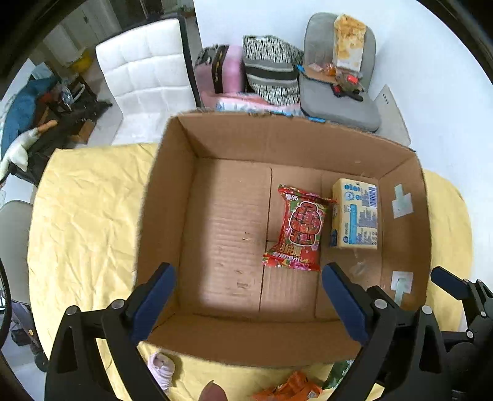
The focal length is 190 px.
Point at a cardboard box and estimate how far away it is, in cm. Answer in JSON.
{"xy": [172, 185], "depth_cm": 21.5}
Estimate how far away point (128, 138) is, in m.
0.66
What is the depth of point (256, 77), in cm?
70.0
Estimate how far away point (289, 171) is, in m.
0.28
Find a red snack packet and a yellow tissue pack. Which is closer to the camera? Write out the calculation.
Red snack packet: pixel (300, 228), depth ≈ 24.1 cm
Yellow tissue pack: pixel (357, 214), depth ≈ 21.8 cm
Comparison: 21.8 < 24.1
Closer to the camera: yellow tissue pack
